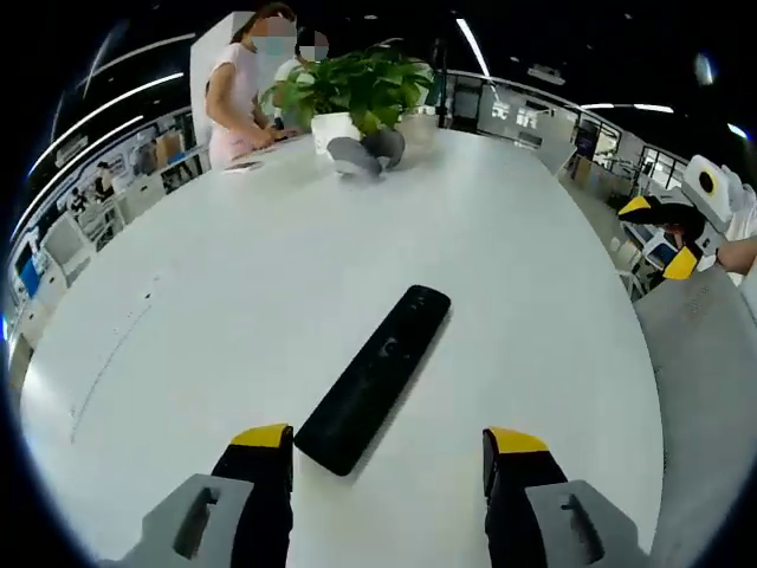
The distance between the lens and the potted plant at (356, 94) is 36cm.
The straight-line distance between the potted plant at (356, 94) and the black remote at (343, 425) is 54cm.
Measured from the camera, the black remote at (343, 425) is 13cm away.
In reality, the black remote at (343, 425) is 4cm wide.
